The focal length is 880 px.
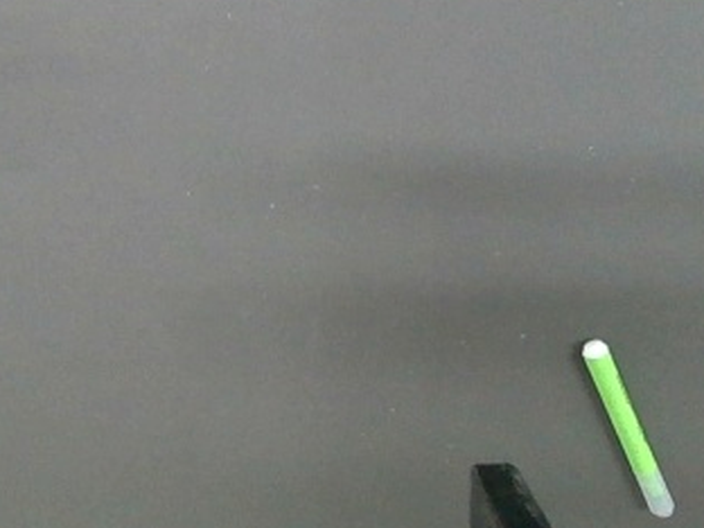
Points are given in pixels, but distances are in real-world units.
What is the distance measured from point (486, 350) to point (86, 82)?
0.293 metres

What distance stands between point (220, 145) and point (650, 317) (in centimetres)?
28.6

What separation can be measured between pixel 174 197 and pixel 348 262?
11.2cm

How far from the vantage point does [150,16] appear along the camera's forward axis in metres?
0.475

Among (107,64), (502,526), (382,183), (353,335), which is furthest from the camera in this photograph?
(353,335)

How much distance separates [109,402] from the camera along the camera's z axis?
0.560 meters

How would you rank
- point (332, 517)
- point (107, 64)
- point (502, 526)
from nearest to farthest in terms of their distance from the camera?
point (502, 526)
point (107, 64)
point (332, 517)

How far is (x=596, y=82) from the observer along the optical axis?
1.662ft

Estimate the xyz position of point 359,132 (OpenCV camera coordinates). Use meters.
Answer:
(0.004, -0.077, 0.507)

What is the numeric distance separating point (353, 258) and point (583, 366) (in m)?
0.163

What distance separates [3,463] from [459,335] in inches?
12.18

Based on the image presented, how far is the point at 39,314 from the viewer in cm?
53.5

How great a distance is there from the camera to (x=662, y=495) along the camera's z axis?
1.961ft

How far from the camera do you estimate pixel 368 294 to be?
1.785ft

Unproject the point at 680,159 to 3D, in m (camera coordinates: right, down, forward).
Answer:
(0.192, -0.063, 0.527)

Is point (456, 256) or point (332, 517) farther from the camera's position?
point (332, 517)

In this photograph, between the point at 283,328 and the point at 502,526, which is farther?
the point at 283,328

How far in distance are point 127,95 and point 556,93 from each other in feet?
0.809

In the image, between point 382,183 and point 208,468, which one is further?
point 208,468

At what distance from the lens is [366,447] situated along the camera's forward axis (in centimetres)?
58.3

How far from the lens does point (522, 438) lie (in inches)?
23.13

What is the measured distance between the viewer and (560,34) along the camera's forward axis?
19.50 inches

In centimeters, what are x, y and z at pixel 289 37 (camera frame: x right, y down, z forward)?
(-3.5, -12.8, 48.5)
